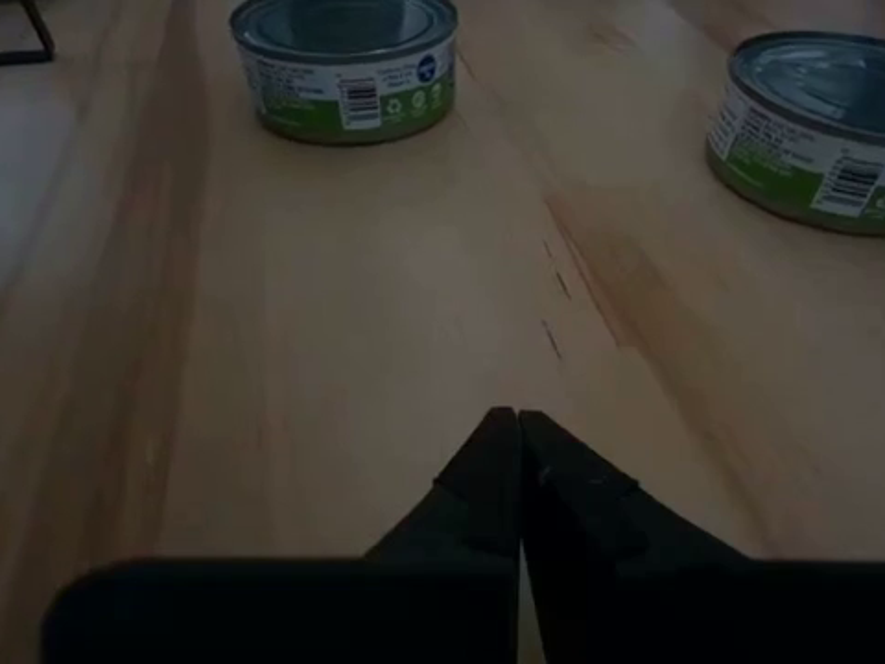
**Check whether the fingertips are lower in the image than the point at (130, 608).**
No.

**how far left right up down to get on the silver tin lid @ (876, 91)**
Roughly 11.9 cm right and 6.5 cm up.

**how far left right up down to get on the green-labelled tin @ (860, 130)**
Roughly 9.9 cm right and 5.3 cm up.

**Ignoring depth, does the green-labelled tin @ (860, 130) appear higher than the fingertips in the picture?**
Yes.

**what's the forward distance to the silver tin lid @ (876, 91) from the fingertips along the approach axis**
Estimated 10.9 cm.

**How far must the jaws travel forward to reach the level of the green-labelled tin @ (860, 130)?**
8.1 cm.

